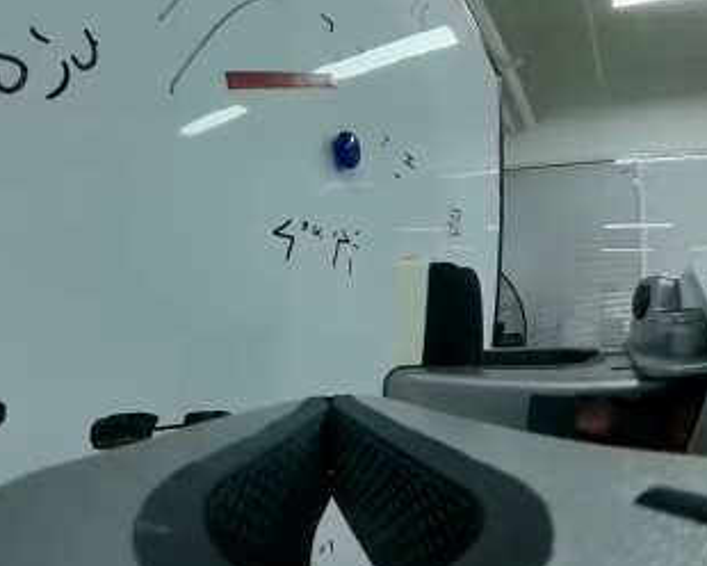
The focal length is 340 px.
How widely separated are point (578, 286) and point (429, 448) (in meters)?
3.169

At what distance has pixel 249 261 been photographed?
196 millimetres

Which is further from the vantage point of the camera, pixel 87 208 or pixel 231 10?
pixel 231 10

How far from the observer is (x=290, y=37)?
0.658 ft

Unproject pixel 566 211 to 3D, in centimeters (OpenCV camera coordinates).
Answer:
(181.1, -55.7, 264.6)

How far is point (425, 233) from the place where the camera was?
389 mm

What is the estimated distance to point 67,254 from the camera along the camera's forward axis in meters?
0.117

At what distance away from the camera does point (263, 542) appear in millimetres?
75

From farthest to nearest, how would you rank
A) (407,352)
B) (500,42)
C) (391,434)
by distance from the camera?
(500,42) → (407,352) → (391,434)

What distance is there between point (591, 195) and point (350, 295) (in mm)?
3102

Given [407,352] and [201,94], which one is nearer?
[201,94]

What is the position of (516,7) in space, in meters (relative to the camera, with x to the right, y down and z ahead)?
(1.268, -1.977, 1.954)

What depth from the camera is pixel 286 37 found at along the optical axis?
19.8cm

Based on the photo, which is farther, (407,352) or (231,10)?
(407,352)

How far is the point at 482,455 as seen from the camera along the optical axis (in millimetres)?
75

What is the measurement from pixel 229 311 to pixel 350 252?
11.8 cm

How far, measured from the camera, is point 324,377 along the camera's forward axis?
264mm

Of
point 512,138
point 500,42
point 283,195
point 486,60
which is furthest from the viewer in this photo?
point 512,138

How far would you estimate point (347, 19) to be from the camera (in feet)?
0.817

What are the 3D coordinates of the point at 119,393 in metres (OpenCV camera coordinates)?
(-0.108, 0.056, 0.141)

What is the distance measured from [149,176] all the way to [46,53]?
74 millimetres

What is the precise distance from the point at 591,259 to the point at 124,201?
321.6 centimetres

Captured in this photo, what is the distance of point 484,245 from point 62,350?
0.600m
